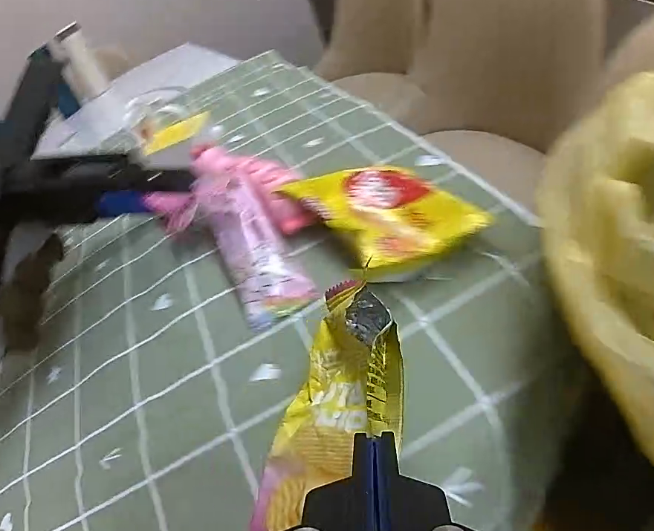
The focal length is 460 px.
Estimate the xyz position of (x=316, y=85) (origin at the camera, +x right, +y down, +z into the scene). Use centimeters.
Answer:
(-1.4, -19.9, 47.9)

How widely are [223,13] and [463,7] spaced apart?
1.400m

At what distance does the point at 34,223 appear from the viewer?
25.8 centimetres

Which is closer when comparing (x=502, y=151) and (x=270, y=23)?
(x=502, y=151)

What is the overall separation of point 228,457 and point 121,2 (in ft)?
6.737

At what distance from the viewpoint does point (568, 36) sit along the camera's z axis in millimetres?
621

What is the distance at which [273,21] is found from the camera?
191.9 cm

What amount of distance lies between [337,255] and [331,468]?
0.488ft

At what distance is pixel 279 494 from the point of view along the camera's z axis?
12.9 centimetres

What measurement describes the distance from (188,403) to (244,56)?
2.062 metres

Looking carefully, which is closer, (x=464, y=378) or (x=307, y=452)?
(x=307, y=452)

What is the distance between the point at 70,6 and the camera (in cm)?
150.1

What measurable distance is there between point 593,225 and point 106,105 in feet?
3.291

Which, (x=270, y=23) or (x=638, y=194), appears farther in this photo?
(x=270, y=23)

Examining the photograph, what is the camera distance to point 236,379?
219 mm

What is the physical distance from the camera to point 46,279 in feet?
0.899

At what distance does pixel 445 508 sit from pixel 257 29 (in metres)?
2.193

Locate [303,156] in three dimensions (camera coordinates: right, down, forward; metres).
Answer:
(-0.019, -0.087, 0.359)

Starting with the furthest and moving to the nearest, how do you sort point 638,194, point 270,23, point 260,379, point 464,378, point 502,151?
point 270,23
point 502,151
point 260,379
point 464,378
point 638,194

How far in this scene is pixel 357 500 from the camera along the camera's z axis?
85 mm

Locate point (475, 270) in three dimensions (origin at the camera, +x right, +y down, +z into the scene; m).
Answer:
(0.072, 0.002, 0.217)

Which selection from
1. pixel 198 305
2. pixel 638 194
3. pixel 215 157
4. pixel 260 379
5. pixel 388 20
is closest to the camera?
pixel 638 194

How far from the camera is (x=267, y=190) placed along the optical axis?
29.1 cm
